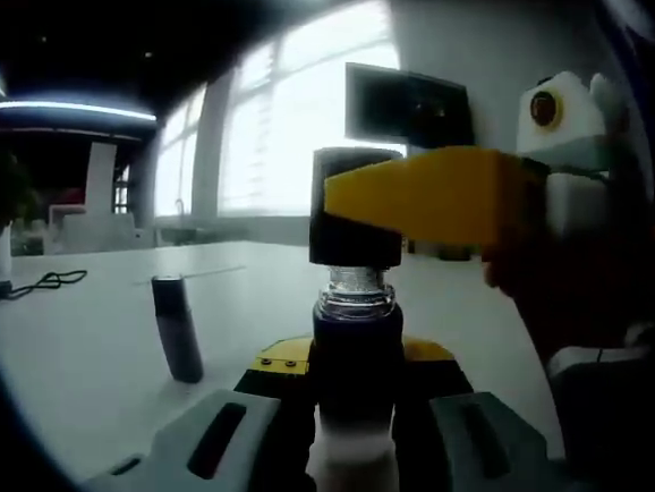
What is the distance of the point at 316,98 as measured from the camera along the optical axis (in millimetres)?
1509

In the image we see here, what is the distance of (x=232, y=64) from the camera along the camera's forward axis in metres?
2.066

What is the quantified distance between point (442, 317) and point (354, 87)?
3.065 ft

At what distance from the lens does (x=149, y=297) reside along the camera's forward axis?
0.996ft

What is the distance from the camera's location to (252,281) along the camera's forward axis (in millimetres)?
457

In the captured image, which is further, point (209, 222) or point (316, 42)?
point (209, 222)

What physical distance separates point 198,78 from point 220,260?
3.364m

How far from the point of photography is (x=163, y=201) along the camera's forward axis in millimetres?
2918

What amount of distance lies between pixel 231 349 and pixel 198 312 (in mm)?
117

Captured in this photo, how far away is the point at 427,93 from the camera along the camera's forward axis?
85.8 centimetres

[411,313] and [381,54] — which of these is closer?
[411,313]

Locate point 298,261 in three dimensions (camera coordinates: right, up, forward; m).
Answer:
(-0.084, -0.044, 0.698)

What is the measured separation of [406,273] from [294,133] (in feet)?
4.866

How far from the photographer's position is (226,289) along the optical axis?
39.6cm

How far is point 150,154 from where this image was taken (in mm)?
3337

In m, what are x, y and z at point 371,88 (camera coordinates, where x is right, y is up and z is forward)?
(0.171, 0.654, 0.839)

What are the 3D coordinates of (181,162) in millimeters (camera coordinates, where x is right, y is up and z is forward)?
(-1921, 1057, 2592)

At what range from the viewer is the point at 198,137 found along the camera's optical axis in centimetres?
236.1

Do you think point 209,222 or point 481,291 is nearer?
point 481,291

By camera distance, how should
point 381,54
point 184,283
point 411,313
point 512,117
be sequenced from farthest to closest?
point 381,54, point 512,117, point 411,313, point 184,283

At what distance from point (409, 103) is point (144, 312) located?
110.7cm

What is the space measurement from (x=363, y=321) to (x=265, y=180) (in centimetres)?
185.3

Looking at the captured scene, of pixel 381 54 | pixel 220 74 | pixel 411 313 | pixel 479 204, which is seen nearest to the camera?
pixel 479 204
